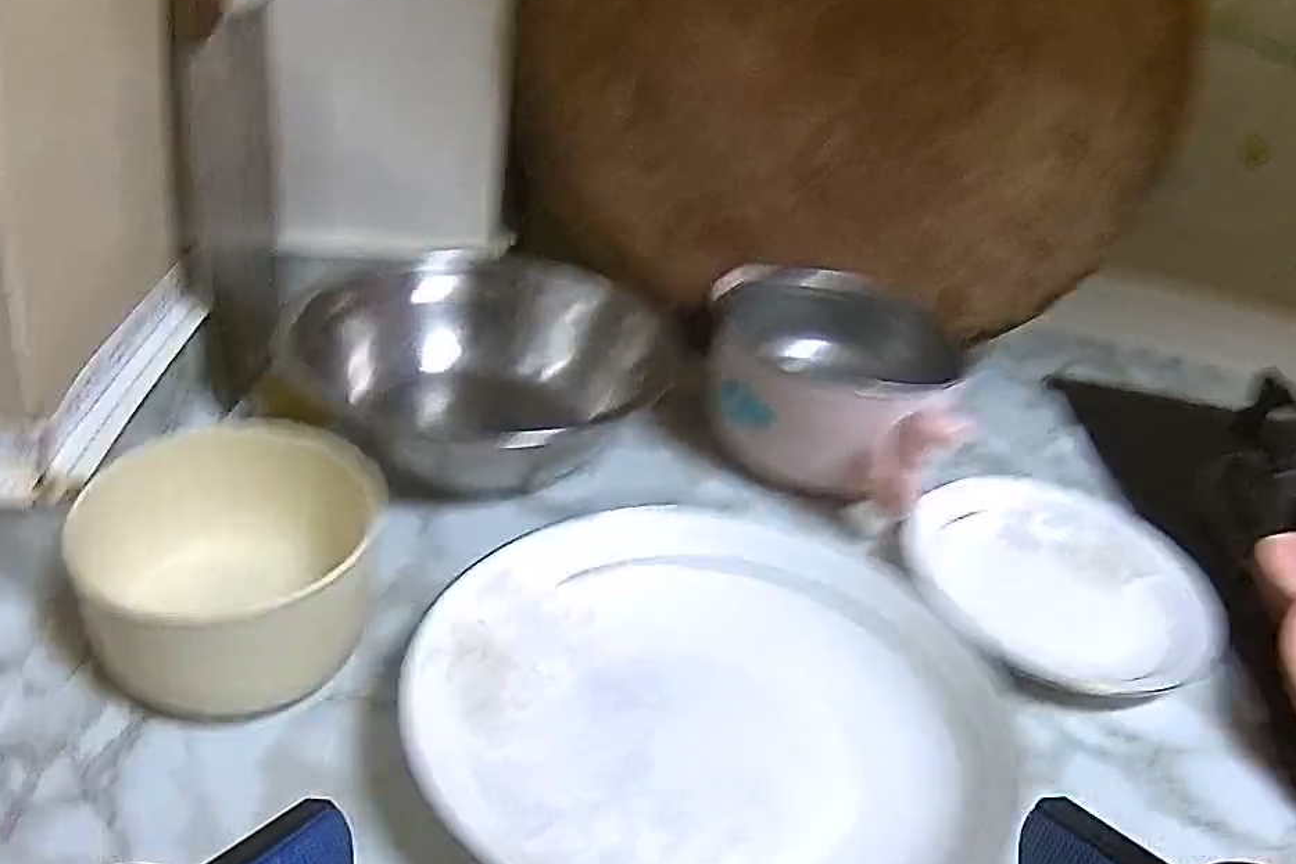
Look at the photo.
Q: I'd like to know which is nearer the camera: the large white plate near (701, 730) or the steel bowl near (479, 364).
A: The large white plate is nearer.
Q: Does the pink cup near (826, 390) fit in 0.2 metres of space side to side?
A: yes
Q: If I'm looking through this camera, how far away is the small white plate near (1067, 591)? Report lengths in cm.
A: 48.4 centimetres from the camera.
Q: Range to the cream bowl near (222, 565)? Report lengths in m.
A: That's 0.396 metres.
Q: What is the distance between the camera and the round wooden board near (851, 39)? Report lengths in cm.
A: 47.8 centimetres.
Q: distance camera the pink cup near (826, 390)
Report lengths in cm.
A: Depth: 45.0 centimetres.
